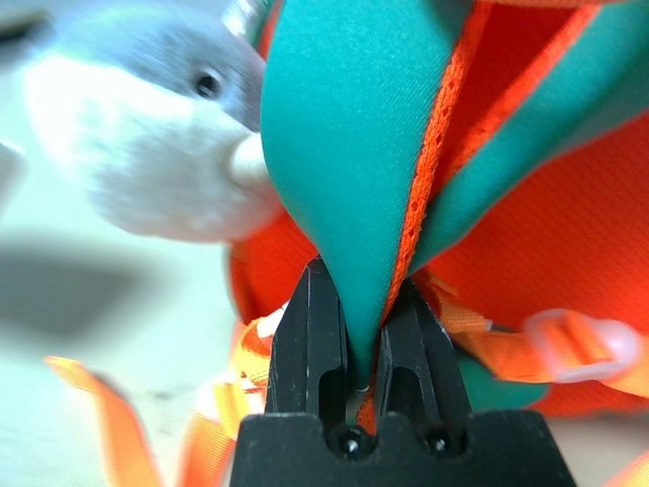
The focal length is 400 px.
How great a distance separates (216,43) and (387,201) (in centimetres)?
5.6

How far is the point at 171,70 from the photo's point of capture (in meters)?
0.091

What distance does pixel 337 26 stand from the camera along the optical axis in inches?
2.86

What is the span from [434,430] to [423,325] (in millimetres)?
30

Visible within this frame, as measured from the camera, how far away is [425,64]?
0.071m

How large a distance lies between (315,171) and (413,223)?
23 millimetres

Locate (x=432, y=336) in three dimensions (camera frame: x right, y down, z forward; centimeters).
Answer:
(2.4, 2.0, 8.6)

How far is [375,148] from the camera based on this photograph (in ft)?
0.258

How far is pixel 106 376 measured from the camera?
0.787 ft

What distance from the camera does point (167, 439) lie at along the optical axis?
210 mm

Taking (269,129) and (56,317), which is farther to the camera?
(56,317)

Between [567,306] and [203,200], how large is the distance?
0.137m

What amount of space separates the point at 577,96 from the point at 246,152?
71 millimetres

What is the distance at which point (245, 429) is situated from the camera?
61 millimetres

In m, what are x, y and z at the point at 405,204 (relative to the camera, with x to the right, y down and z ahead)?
(0.017, -0.008, 0.081)

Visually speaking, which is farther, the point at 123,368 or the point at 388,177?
the point at 123,368

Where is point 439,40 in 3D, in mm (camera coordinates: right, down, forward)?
(21, -35, 69)

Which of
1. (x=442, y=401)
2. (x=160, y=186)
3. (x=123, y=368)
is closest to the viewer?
(x=442, y=401)

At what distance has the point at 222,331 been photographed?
265 millimetres

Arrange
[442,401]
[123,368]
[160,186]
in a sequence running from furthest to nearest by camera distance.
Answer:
[123,368] > [160,186] > [442,401]

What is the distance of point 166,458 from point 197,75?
0.628 feet

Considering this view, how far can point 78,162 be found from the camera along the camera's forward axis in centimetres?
9.4

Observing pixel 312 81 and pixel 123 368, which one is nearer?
pixel 312 81
